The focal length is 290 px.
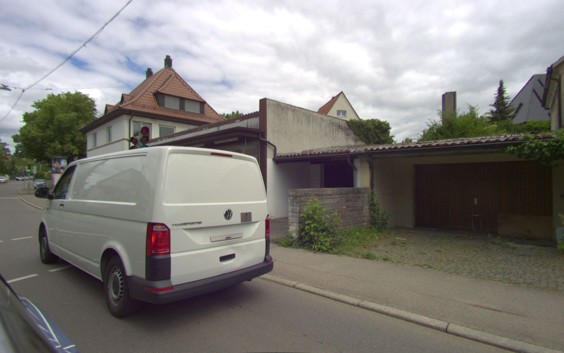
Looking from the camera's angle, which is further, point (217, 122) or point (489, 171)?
point (217, 122)

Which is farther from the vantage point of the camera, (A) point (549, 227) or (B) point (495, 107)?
(B) point (495, 107)

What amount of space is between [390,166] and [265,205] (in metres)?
8.07

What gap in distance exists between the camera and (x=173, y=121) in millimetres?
24152

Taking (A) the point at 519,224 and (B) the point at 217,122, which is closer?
(A) the point at 519,224

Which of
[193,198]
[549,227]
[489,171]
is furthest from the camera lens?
[489,171]

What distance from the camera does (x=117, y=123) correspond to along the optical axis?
22896 mm

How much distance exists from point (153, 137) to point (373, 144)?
55.3 feet

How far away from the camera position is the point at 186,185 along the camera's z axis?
2260 mm

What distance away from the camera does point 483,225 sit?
28.5 ft

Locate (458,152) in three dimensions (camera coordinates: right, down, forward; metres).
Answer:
(4.35, -0.53, 7.07)

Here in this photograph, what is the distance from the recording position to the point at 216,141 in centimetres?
1123

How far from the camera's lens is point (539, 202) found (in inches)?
311

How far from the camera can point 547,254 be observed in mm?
6818

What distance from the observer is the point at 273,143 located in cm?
1118

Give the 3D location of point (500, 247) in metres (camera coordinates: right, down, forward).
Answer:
(5.47, 1.71, 7.18)

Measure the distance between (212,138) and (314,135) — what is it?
453cm

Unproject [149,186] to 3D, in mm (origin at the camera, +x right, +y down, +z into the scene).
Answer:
(-1301, 112, 2976)

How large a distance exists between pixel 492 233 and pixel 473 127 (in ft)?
29.4

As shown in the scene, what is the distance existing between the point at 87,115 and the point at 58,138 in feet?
14.8

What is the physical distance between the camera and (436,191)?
9619mm

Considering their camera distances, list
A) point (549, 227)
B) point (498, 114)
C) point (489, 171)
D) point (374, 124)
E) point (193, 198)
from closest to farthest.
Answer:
point (193, 198) → point (549, 227) → point (489, 171) → point (374, 124) → point (498, 114)

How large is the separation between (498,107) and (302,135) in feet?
73.9
